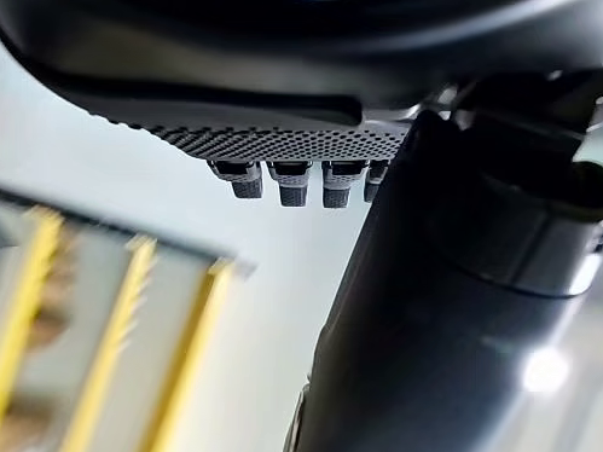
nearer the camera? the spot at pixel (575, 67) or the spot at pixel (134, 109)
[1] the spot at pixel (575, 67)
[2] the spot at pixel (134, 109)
[1]
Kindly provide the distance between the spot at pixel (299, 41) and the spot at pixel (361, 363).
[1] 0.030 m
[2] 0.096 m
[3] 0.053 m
[3]
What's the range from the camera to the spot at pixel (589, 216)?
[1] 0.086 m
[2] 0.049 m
[2]
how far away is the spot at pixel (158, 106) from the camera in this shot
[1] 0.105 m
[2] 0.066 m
[2]
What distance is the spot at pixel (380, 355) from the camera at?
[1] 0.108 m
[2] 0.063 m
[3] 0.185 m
[2]
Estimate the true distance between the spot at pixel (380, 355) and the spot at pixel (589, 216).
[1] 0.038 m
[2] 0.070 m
[1]
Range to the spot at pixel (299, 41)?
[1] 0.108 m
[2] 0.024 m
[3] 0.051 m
[3]
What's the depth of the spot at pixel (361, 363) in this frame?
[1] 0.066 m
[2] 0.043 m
[1]
